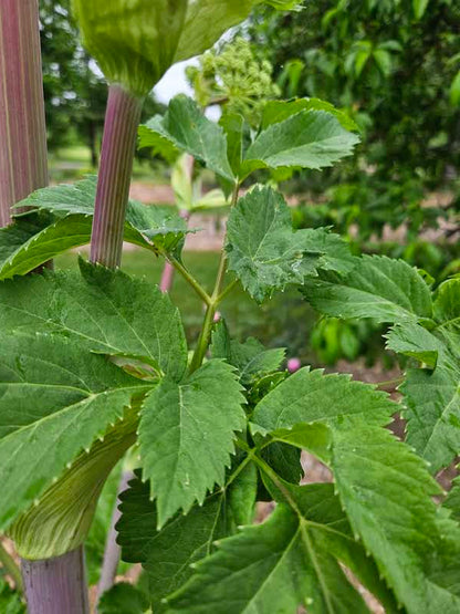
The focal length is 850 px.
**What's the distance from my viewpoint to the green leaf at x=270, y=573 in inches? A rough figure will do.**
It's about 15in away.

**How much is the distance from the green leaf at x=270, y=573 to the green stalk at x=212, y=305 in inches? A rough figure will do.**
approx 7in

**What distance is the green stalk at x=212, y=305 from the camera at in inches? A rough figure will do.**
The depth is 19in.

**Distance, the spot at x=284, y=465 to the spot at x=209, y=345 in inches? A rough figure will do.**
Best guess: 3in.

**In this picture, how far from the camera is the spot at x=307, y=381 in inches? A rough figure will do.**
I'd say 17in.

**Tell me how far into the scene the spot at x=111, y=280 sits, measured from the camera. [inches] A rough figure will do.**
Around 17in.

